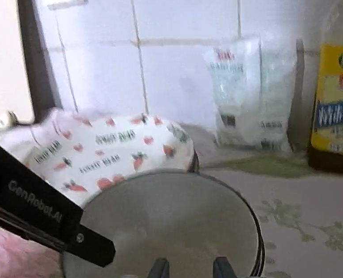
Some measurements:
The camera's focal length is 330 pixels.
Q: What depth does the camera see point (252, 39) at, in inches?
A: Depth: 16 in.
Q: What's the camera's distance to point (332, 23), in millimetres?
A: Its depth is about 312 mm.
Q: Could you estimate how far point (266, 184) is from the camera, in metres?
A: 0.37 m or so.
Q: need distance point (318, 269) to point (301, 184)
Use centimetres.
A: Estimated: 12 cm.
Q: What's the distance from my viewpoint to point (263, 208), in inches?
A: It's about 13 in away.
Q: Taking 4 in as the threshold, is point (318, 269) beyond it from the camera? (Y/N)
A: Y
